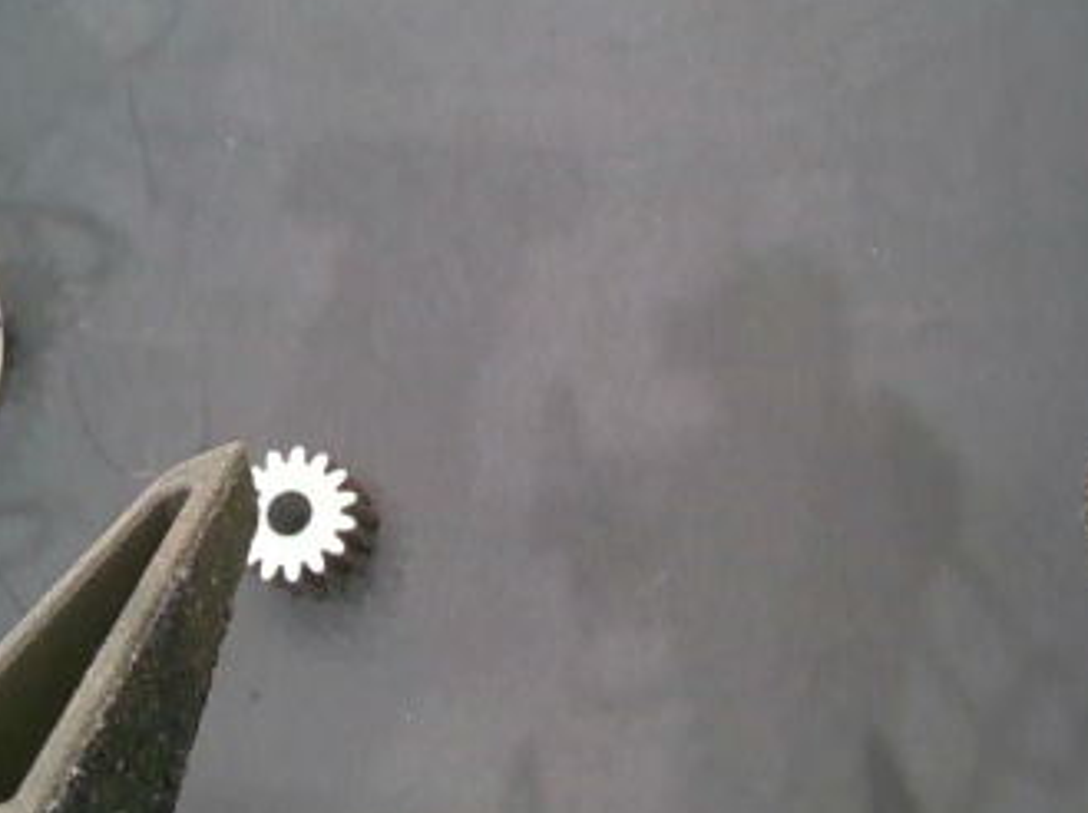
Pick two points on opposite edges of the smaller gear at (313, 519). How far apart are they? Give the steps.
Physical size: about 4.3 cm
Endpoints: (310, 592), (316, 454)
Size in pixels = sqrt((316 - 310)^2 + (592 - 454)^2) = 138 px
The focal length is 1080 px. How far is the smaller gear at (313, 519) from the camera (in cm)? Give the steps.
Distance from the camera = focal length * physical size / size in pixels = 1080 * 4.3 / 138 = 33.7 cm
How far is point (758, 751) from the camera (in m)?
0.321
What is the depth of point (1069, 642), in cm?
31.9
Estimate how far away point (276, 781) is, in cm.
33.3
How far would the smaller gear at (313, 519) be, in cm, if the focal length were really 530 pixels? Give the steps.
Distance from the camera = focal length * physical size / size in pixels = 530 * 4.3 / 138 = 16.5 cm
